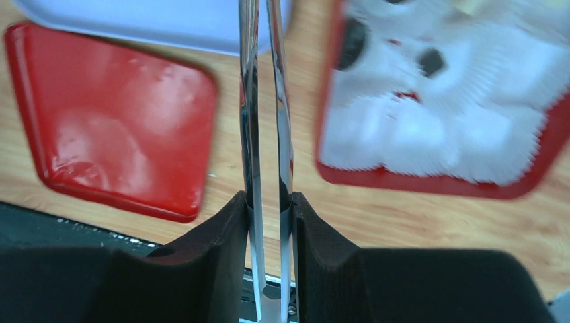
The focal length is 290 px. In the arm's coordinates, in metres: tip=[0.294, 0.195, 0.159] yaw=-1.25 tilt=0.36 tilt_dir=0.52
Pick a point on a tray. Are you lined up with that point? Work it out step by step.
Tray: at (117, 105)
Spot straight below the gripper: (287, 107)
Offset right in the image ≈ -0.165 m
Offset up in the image ≈ -0.001 m
Image right, in the arm's axes = (cos(yaw), sin(yaw)) = (cos(-1.25), sin(-1.25)) = (0.315, -0.949)
Image up, in the arm's axes = (-sin(yaw), cos(yaw)) = (0.949, 0.315)
Move = offset right × image right + offset up × image up = -0.165 × (0.315, -0.949) + (-0.001) × (0.949, 0.315) = (-0.053, 0.156) m
Target = tip + move = (0.294, 0.195) + (-0.053, 0.156) = (0.241, 0.351) m
Length of the move = √((-0.053)² + 0.156²) = 0.165 m
Lined up (within 0.02 m)? 0.165 ≥ 0.02, so no
